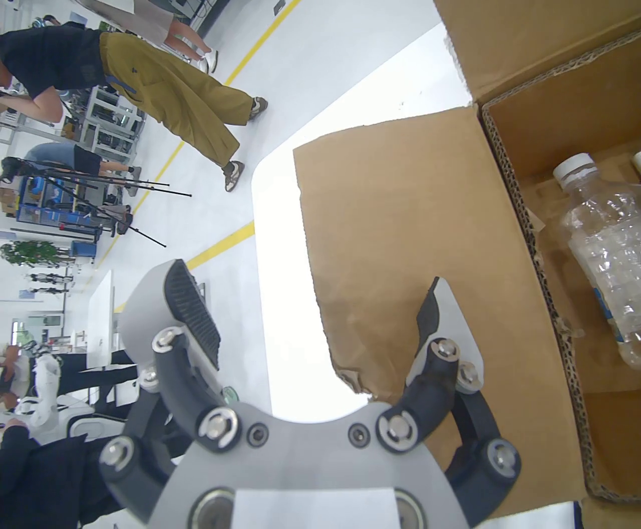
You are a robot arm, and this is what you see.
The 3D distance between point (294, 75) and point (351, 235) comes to 70 inches.
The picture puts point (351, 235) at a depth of 6 inches.
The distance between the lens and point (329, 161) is 6 inches.
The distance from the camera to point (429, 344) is 3 inches.
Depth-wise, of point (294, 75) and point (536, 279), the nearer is point (536, 279).
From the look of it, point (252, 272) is 62 inches from the camera.
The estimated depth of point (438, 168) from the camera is 5 inches.
